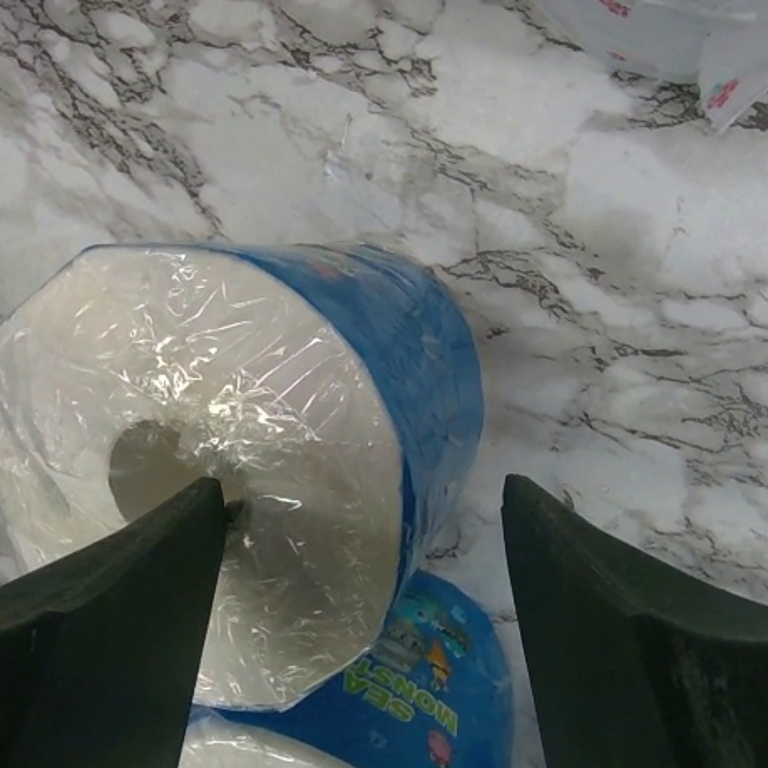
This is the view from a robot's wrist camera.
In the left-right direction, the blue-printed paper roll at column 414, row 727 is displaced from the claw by 1.2 cm right.
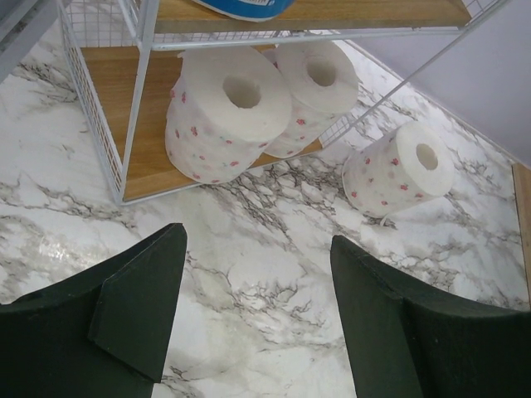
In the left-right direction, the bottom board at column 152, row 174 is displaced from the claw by 12.3 cm left.
